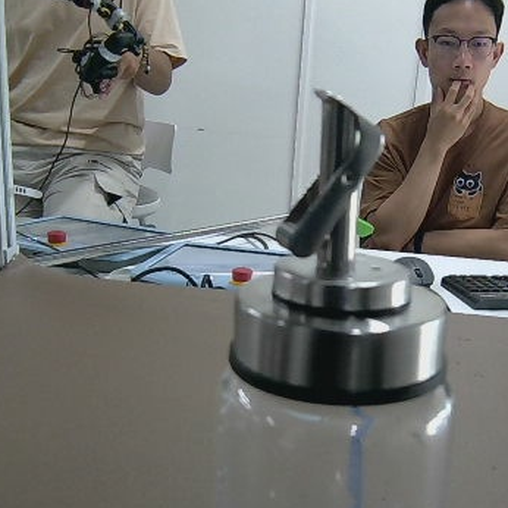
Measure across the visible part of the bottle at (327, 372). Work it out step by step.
Physical size ~ 5.1 cm
Edges: (224, 371), (445, 374)
Size in the image = sqrt((445 - 224)**2 + (374 - 371)**2) = 221 px
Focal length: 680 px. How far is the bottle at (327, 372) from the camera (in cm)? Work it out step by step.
Distance from the camera = focal length * physical size / size in the image = 680 * 5.1 / 221 = 15.7 cm
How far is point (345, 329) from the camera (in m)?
0.142
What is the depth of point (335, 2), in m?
2.387
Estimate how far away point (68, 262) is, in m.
1.030
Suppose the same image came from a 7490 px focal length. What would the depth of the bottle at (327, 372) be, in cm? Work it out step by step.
Distance from the camera = focal length * physical size / size in the image = 7490 * 5.1 / 221 = 172.8 cm
